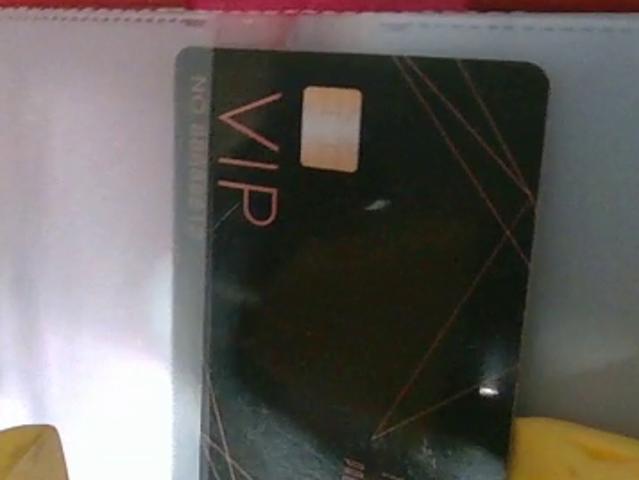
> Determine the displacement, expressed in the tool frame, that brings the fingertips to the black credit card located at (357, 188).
0.009 metres right, then 0.032 metres up, then 0.014 metres forward.
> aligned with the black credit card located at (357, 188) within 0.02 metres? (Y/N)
N.
